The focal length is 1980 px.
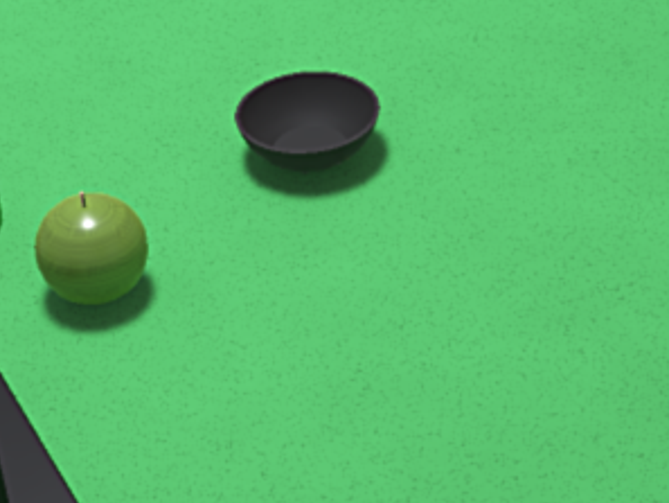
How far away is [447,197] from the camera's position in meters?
1.285

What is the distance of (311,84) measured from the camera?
135.2 cm

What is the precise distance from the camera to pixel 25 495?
1079 millimetres

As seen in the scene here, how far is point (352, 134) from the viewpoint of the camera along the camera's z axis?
1335 millimetres

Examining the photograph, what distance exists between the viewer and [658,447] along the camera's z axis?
1.095 m

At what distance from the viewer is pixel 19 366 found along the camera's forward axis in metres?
1.180

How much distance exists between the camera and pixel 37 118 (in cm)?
138.9
